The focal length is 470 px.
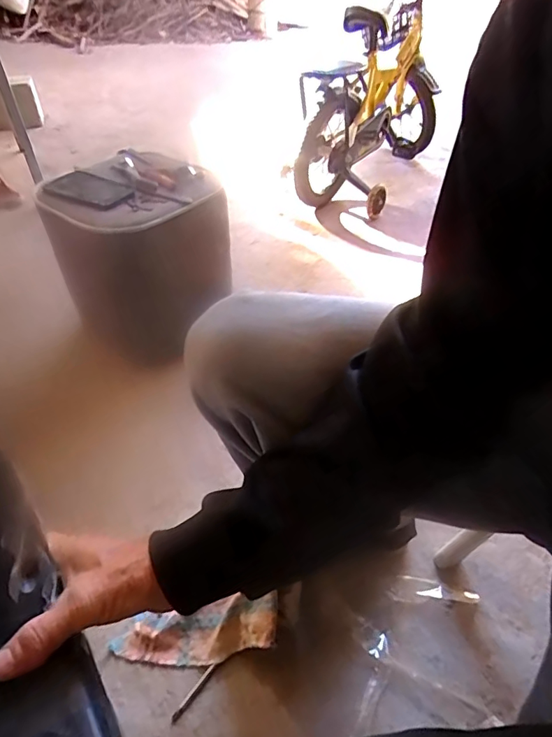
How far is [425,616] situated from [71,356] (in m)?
0.76

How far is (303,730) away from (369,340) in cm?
47.5

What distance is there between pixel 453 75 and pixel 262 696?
1814 millimetres

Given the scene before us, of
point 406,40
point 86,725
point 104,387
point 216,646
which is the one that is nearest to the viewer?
point 86,725

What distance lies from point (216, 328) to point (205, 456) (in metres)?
0.50

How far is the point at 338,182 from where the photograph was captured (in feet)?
4.93

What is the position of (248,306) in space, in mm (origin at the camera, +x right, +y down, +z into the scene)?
(-22, -50, 372)

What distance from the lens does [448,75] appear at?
1.57 meters

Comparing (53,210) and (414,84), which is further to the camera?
(414,84)

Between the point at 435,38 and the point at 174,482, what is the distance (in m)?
1.57

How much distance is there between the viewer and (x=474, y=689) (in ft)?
1.86

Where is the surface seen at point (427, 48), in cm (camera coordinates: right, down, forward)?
(48.2, -101.4, 147.6)

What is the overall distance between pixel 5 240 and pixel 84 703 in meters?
1.46

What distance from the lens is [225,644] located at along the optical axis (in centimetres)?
58.2

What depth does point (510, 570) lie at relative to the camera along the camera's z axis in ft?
2.18

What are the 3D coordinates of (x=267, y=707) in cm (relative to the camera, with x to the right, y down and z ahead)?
(-1.0, 40.1, 55.0)

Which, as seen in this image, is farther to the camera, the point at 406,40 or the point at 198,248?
the point at 406,40

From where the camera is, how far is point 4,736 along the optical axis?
0.908ft

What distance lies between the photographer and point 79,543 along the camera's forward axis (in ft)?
1.15

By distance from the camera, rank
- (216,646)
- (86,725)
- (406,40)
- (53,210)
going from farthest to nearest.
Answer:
1. (406,40)
2. (53,210)
3. (216,646)
4. (86,725)

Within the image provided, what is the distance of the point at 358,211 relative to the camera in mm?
1492

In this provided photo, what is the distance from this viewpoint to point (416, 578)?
2.130 ft

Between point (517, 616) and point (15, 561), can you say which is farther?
point (517, 616)
